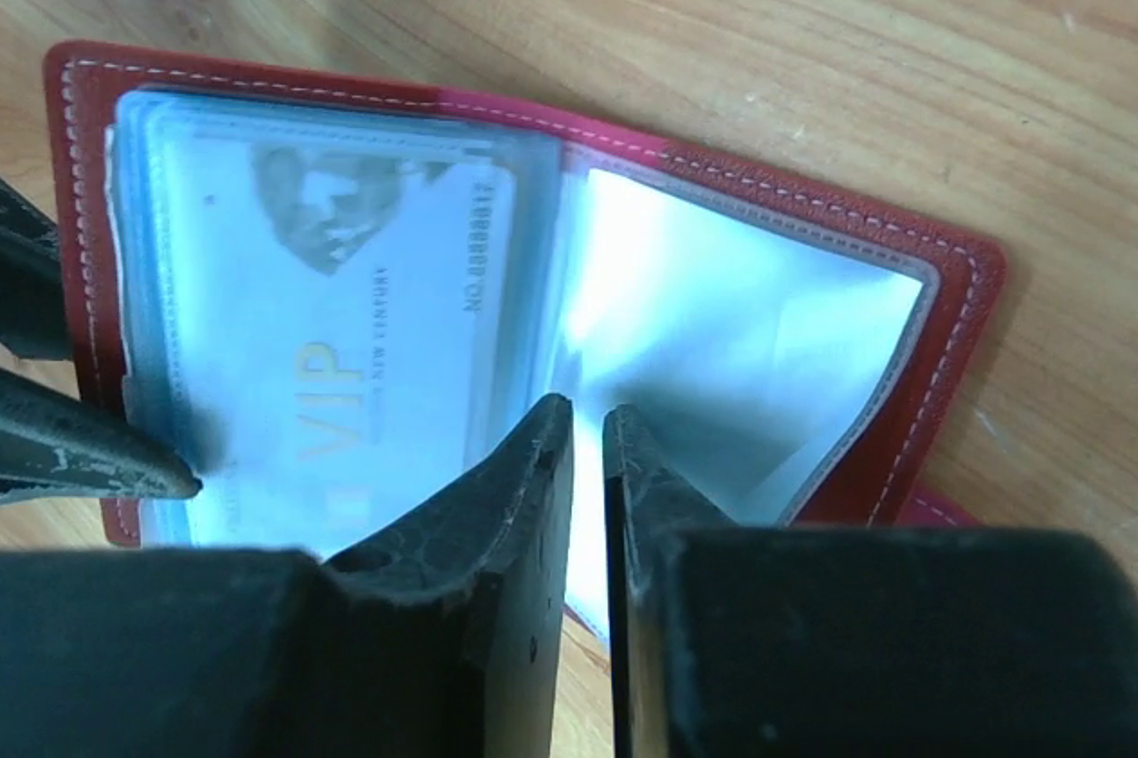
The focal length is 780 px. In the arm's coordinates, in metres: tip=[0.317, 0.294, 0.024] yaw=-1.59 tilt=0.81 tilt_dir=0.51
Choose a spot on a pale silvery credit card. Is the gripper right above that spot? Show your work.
Pale silvery credit card: at (330, 307)
Spot straight below the gripper: (609, 401)
Offset right in the picture ≈ -0.034 m
Offset up in the picture ≈ 0.023 m
Picture right, in the arm's axes = (cos(yaw), sin(yaw)) = (cos(-1.59), sin(-1.59)) = (-0.019, -1.000)
Picture up, in the arm's axes = (-sin(yaw), cos(yaw)) = (1.000, -0.019)
Move = offset right × picture right + offset up × picture up = -0.034 × (-0.019, -1.000) + 0.023 × (1.000, -0.019) = (0.024, 0.034) m
New position = tip + move = (0.317, 0.294) + (0.024, 0.034) = (0.341, 0.328) m
Length of the move = √(0.024² + 0.034²) = 0.042 m
Lined up (within 0.02 m)? 0.042 ≥ 0.02, so no
